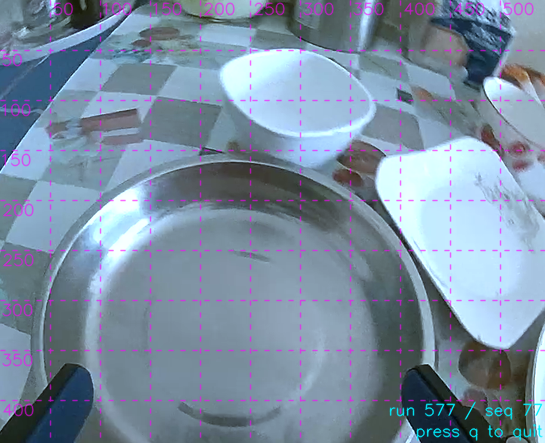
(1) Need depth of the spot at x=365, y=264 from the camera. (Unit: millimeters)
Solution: 244 millimeters
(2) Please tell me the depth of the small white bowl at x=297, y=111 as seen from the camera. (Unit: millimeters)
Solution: 334 millimeters
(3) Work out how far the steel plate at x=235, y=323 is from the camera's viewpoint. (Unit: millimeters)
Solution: 222 millimeters
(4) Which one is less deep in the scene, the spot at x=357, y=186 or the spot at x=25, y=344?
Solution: the spot at x=25, y=344
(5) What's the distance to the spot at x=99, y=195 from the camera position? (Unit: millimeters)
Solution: 264 millimeters
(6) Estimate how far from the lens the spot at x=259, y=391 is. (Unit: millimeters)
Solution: 199 millimeters
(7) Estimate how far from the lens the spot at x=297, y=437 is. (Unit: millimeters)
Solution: 186 millimeters
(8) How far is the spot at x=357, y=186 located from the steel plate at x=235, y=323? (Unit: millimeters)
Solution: 154 millimeters
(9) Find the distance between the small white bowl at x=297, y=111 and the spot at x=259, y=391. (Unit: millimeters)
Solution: 245 millimeters
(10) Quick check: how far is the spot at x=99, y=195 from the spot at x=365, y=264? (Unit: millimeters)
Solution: 206 millimeters
